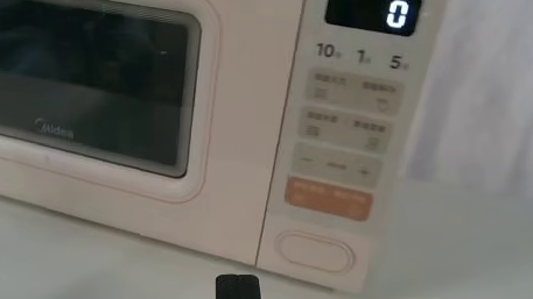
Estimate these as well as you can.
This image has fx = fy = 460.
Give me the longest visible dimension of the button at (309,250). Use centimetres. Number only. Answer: 5.8
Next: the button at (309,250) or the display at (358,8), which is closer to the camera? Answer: display
